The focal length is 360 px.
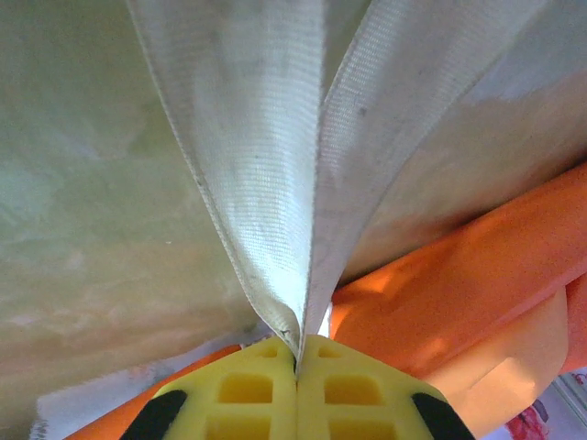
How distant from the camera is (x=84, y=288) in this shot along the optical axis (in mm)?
92

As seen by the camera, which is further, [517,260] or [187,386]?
[517,260]

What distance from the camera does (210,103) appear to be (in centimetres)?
6.4

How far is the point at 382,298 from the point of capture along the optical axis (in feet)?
0.569

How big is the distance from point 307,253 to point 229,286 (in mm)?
56

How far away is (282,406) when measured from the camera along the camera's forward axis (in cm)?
6.0

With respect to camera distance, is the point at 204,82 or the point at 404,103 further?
the point at 404,103

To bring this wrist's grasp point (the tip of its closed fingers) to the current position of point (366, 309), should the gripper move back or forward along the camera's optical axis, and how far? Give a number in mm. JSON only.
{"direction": "forward", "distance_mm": 75}

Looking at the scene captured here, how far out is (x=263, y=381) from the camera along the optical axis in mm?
71

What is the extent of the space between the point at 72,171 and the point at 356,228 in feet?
0.239

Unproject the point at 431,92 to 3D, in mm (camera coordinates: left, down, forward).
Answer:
(-34, -31, 88)

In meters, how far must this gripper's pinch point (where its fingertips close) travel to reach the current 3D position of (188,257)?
0.037

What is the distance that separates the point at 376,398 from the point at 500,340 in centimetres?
13.0

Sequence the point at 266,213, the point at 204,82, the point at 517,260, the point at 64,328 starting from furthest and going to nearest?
the point at 517,260, the point at 64,328, the point at 266,213, the point at 204,82

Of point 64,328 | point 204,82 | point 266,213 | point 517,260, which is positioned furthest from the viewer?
point 517,260

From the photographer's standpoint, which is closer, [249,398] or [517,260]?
[249,398]

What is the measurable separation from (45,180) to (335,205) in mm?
62

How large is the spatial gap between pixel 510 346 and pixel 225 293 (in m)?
0.136

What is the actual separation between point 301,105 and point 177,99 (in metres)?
0.022

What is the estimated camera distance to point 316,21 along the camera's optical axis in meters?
0.058

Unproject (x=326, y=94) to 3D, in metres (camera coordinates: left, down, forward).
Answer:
(-0.006, -0.024, 0.069)

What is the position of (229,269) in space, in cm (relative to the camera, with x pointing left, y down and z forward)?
(2.1, 1.6, 12.1)

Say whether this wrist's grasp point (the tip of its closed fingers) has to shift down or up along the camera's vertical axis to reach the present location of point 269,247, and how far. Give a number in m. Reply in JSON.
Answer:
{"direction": "up", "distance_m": 0.023}

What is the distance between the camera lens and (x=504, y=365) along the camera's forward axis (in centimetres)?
16.8

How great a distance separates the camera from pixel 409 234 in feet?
0.596

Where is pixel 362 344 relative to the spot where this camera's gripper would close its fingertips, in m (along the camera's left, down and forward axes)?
(-0.029, 0.025, 0.063)

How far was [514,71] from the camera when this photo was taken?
0.339 ft
